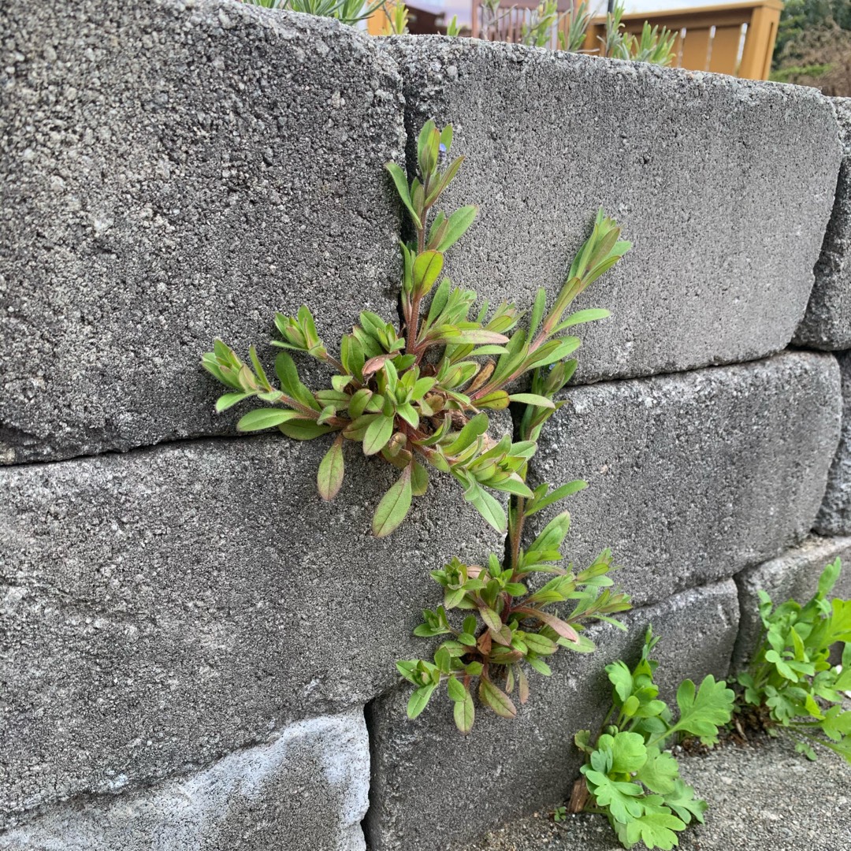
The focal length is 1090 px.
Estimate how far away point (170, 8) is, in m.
0.46
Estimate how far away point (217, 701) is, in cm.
55.3
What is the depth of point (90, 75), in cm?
45.6
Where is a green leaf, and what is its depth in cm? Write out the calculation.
Position in the image: (393, 506)
Endpoints: (377, 537), (410, 468)
Size in the image = √((410 - 377)² + (537 - 468)²) = 76 px
True size ≈ 3.7 cm
Depth = focal length × true size / size in the image = 1090 × 3.7 / 76 = 53.1 cm
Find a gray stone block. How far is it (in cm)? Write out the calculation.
Position in the image: (645, 172)
Endpoints: (386, 42), (811, 270)
Size in the image = √((811 - 386)² + (270 - 42)²) = 482 px
True size ≈ 27.4 cm
Depth = focal length × true size / size in the image = 1090 × 27.4 / 482 = 62.0 cm
